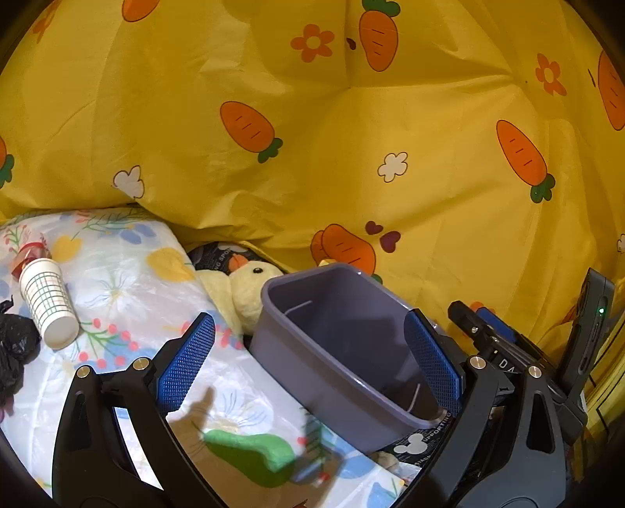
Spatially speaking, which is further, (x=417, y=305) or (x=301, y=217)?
(x=301, y=217)

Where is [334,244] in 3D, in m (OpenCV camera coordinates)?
(0.055, -0.009, 0.517)

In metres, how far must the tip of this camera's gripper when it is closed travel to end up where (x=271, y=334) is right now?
0.12

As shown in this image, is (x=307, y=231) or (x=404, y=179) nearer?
(x=404, y=179)

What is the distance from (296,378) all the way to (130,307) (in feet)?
0.67

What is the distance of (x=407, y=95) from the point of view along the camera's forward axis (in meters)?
0.38

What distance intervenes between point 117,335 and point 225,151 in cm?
37.6

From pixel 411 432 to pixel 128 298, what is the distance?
33.2 centimetres

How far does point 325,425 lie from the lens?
20.1 cm

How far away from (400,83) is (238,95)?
12.76 inches

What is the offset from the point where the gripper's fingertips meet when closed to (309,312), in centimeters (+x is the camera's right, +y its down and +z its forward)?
(0.1, 7.0, 25.3)

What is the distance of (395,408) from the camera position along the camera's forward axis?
15.3 cm

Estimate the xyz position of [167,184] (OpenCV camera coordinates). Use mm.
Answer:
(-245, -112, 350)

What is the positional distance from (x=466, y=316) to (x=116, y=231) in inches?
17.74

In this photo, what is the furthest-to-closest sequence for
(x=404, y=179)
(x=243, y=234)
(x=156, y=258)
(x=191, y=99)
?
(x=243, y=234)
(x=404, y=179)
(x=191, y=99)
(x=156, y=258)

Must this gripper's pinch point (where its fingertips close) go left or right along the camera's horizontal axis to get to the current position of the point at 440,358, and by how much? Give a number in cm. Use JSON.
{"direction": "right", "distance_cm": 4.9}

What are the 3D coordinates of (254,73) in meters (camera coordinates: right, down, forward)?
(-0.103, -0.328, 0.347)

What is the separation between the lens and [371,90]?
1.401 ft

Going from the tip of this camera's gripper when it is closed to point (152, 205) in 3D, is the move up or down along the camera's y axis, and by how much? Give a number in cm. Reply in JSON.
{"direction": "up", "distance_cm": 10.8}

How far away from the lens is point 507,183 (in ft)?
1.01

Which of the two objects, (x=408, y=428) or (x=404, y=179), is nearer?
(x=408, y=428)

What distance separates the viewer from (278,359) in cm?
22.7

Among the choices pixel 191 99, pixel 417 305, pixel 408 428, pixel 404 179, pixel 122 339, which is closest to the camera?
pixel 408 428

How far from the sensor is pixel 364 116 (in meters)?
0.45

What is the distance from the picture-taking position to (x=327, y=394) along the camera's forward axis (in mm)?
194

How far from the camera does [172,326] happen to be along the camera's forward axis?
23.0cm

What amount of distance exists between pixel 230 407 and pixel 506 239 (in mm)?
491
